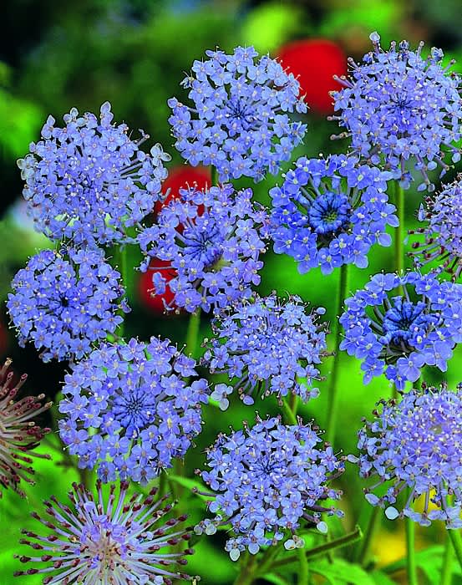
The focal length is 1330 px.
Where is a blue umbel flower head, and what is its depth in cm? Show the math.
Position in the image: (238, 115)
Opposite edges: (181, 154), (293, 77)
Span in the image = sqrt((293 - 181)^2 + (154 - 77)^2) = 136 px
True span ≈ 5.1 cm
Depth = focal length * true span / span in the image = 1330 * 5.1 / 136 = 49.9 cm
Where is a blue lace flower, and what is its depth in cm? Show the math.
Position in the image: (108, 540)
Opposite edges: (21, 540), (188, 538)
Span in the image = sqrt((188 - 21)^2 + (540 - 538)^2) = 167 px
True span ≈ 5.8 cm
Depth = focal length * true span / span in the image = 1330 * 5.8 / 167 = 46.2 cm
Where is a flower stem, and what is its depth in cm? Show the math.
Position in the image: (336, 356)
Opposite edges: (329, 441), (344, 264)
Span in the image = sqrt((344 - 329)^2 + (441 - 264)^2) = 178 px
True span ≈ 7.0 cm
Depth = focal length * true span / span in the image = 1330 * 7.0 / 178 = 52.3 cm
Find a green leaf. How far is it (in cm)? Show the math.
Position in the image: (189, 485)
Opposite edges: (169, 475), (209, 498)
Span in the image = sqrt((209 - 169)^2 + (498 - 475)^2) = 46 px
True span ≈ 1.8 cm
Depth = focal length * true span / span in the image = 1330 * 1.8 / 46 = 52.0 cm
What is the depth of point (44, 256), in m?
0.495
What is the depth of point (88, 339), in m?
0.489
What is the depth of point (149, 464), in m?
0.464
